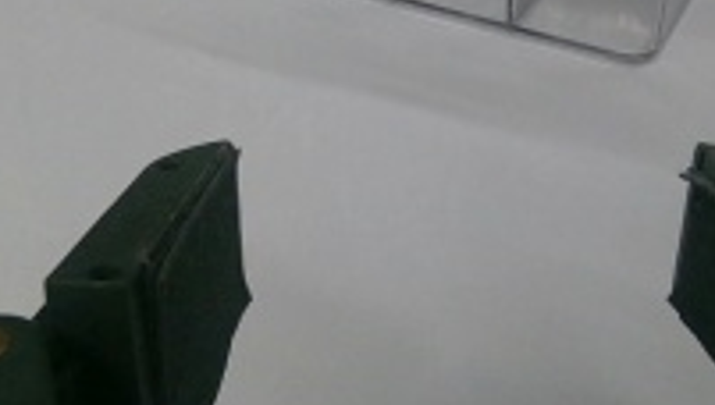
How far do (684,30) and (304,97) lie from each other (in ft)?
0.37

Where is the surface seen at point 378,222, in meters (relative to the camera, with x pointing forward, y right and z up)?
(0.189, 0.005, -0.005)

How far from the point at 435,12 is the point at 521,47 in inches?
1.25

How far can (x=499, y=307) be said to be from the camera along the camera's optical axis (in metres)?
0.17

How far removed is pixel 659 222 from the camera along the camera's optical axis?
0.18m

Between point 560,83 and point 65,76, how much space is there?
151mm

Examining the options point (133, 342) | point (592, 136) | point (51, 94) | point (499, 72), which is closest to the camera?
point (133, 342)

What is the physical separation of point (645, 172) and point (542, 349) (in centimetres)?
5.7

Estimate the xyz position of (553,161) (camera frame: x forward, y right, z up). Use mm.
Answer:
(193, 50, 10)

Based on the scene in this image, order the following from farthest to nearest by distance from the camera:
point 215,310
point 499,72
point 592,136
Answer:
point 499,72 → point 592,136 → point 215,310

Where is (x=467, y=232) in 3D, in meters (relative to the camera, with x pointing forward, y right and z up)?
(0.183, 0.026, -0.007)

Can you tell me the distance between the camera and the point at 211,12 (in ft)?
0.85

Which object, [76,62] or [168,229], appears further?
[76,62]

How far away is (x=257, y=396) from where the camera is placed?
0.535 ft

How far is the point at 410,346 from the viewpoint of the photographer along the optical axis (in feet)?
0.54

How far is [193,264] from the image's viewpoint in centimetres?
8.3

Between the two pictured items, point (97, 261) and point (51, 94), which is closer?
point (97, 261)

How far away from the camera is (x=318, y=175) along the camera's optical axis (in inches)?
7.94

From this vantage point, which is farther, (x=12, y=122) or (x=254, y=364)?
(x=12, y=122)

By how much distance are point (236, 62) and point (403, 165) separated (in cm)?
7.1

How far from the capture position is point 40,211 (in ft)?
0.68

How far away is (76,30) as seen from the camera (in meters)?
0.26
